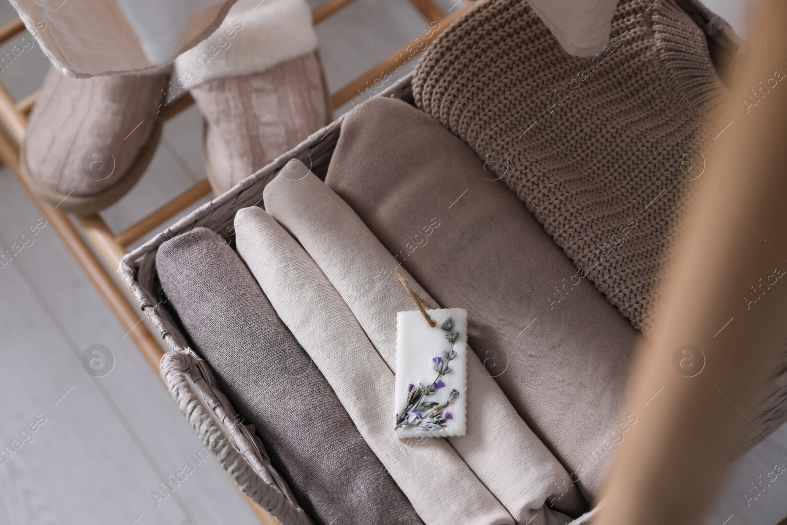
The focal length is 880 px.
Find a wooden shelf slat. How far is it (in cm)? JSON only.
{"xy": [163, 213], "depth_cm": 72.2}
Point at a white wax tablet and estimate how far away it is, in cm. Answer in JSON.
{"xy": [431, 374], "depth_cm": 51.8}
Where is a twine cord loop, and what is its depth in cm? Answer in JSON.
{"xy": [415, 298], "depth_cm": 53.3}
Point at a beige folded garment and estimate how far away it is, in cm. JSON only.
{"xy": [493, 278], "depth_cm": 54.9}
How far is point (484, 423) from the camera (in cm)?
51.0
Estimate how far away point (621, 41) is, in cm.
58.5
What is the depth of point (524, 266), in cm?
54.9
